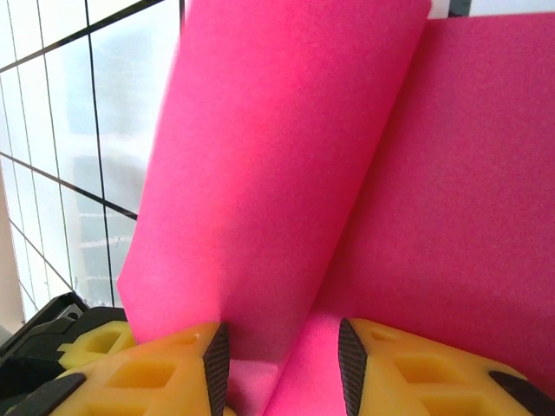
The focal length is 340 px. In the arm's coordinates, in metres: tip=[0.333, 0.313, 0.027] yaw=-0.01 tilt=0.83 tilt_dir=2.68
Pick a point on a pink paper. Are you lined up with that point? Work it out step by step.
Pink paper: at (284, 86)
Spot straight below the gripper: (295, 332)
Error right in the image: about 0.012 m (as if seen from straight overhead; perspective puts the point's pixel left of the landing spot)
Error up in the image: about 0.062 m
Image right, in the arm's axes = (cos(yaw), sin(yaw)) = (cos(-0.01), sin(-0.01)) = (1.000, -0.010)
Image up, in the arm's axes = (-sin(yaw), cos(yaw)) = (0.010, 1.000)
Move = error right * image right + error up * image up = 0.012 * (1.000, -0.010) + 0.062 * (0.010, 1.000) = (0.013, 0.062) m
Target = tip + move = (0.333, 0.313) + (0.013, 0.062) = (0.346, 0.375) m
Distance to move = sqrt(0.013^2 + 0.062^2) = 0.063 m
Lined up (within 0.02 m)? 0.063 >= 0.02, so no
